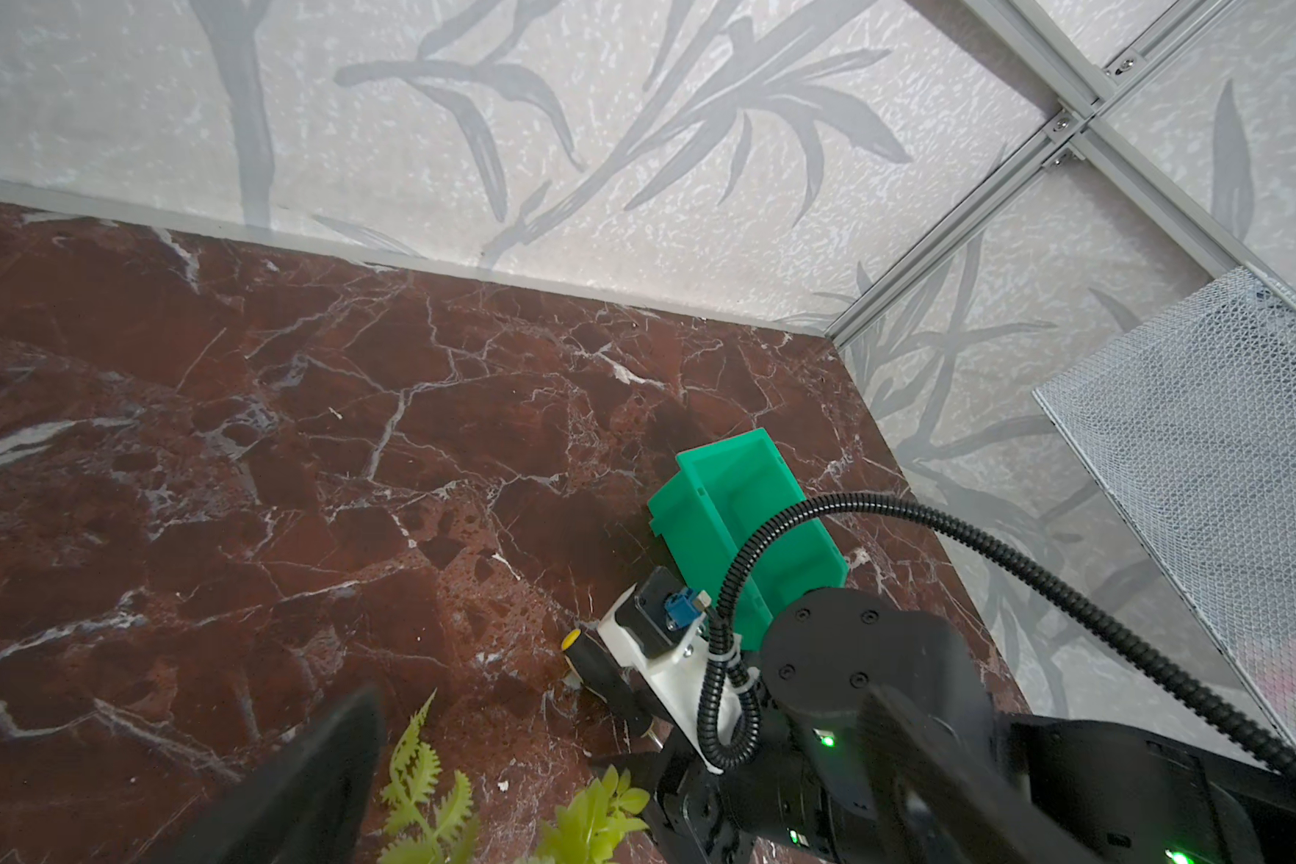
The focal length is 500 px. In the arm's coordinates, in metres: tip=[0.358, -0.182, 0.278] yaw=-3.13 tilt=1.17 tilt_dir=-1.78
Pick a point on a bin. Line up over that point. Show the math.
Bin: at (688, 497)
Spot straight below the gripper: (401, 805)
Offset right in the picture ≈ 0.169 m
Offset up in the picture ≈ 0.197 m
Picture right, in the arm's axes = (cos(yaw), sin(yaw)) = (cos(-3.13), sin(-3.13)) = (-1.000, -0.012)
Picture up, in the arm's axes = (-sin(yaw), cos(yaw)) = (0.012, -1.000)
Move = offset right × picture right + offset up × picture up = 0.169 × (-1.000, -0.012) + 0.197 × (0.012, -1.000) = (-0.167, -0.199) m
Target = tip + move = (0.358, -0.182) + (-0.167, -0.199) = (0.191, -0.381) m
Length of the move = √((-0.167)² + (-0.199)²) = 0.260 m
Lined up to begin with (within 0.02 m)? 0.260 ≥ 0.02, so no
